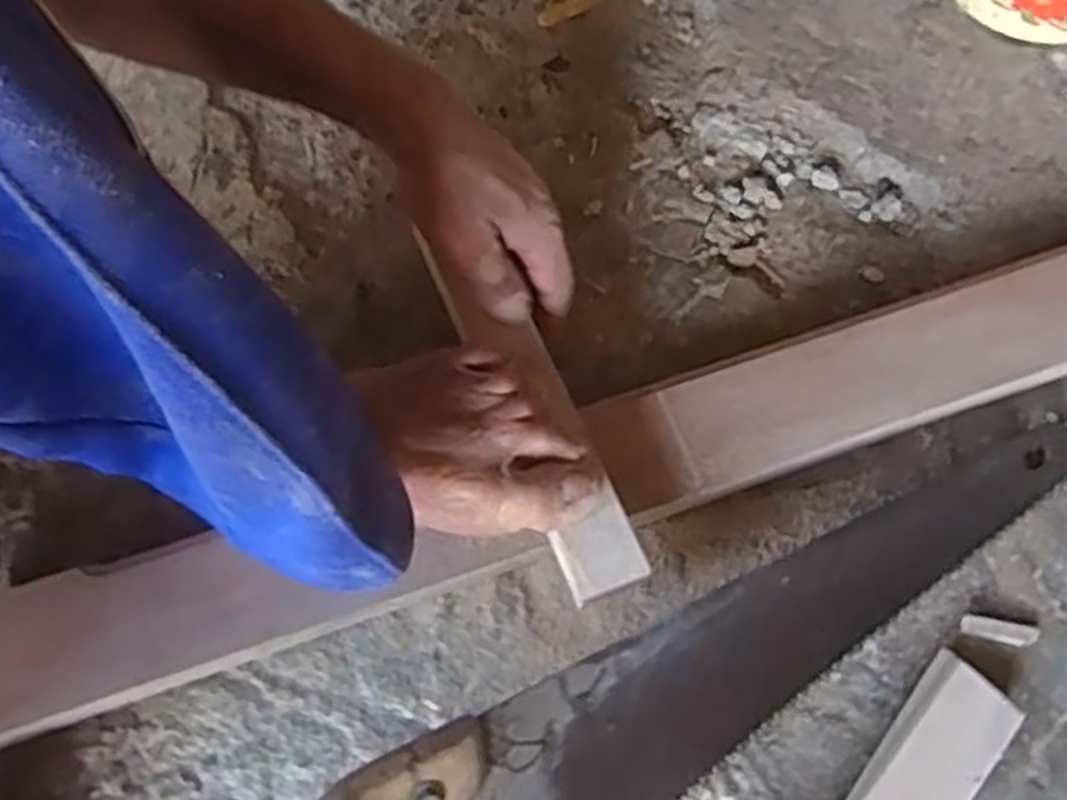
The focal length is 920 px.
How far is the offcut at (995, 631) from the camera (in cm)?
47.4
